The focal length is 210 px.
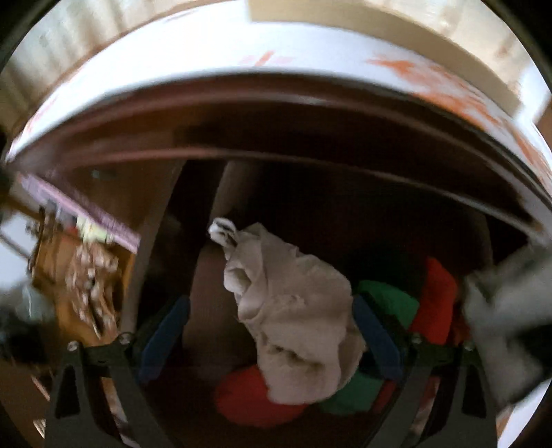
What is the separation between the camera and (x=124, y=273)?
75.9cm

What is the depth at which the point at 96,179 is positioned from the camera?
226 millimetres

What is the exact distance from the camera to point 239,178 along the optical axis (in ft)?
0.684

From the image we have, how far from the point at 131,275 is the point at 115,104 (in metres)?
0.093

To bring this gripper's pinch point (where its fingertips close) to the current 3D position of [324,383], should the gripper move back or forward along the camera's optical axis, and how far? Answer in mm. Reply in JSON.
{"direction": "back", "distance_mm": 35}

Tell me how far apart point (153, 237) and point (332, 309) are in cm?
11.2

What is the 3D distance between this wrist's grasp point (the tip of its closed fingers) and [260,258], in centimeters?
2.1

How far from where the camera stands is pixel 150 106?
0.228 feet

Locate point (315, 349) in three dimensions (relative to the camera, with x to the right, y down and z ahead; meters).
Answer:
(0.025, 0.062, 0.101)

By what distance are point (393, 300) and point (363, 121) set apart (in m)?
0.122

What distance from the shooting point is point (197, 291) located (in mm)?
172

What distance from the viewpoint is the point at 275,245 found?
138 mm

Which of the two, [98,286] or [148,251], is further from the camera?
[98,286]

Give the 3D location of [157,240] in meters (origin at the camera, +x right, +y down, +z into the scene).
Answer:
(-0.065, 0.003, 0.111)

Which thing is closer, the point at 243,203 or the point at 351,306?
the point at 351,306

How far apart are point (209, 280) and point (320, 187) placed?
0.444 ft

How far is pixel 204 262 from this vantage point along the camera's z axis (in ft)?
0.592

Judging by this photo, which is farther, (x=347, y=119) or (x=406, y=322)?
(x=406, y=322)

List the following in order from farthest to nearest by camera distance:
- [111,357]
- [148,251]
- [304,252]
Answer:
[304,252], [148,251], [111,357]

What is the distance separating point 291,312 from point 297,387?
0.157 feet

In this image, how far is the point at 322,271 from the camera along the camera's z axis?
5.00 inches

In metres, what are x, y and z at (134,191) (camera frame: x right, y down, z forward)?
(-0.190, -0.062, 0.248)

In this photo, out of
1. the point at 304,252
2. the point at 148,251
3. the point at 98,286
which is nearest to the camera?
the point at 148,251

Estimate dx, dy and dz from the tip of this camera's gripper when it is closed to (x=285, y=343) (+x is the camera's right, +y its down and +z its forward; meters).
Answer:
(0.009, 0.026, -0.024)

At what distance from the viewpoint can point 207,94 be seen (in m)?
0.065

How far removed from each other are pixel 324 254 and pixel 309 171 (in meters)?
0.088

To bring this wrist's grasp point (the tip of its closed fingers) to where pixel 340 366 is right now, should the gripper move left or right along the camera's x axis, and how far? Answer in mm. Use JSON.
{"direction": "right", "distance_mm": 41}
